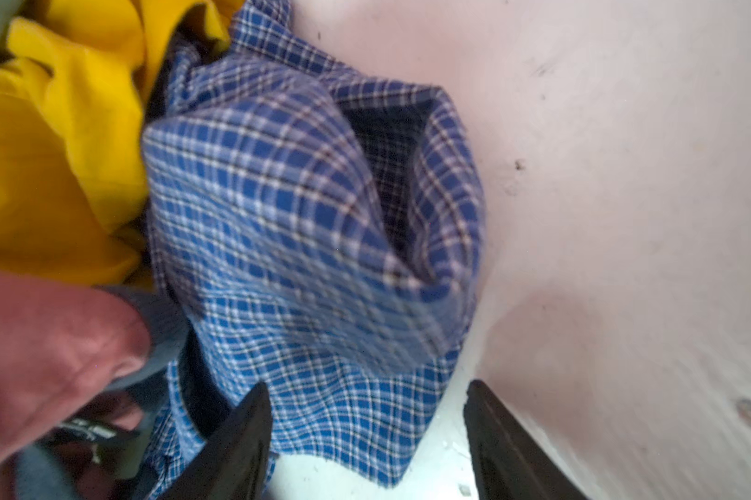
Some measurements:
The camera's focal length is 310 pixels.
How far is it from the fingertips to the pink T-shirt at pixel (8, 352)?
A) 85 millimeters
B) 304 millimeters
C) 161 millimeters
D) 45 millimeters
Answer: A
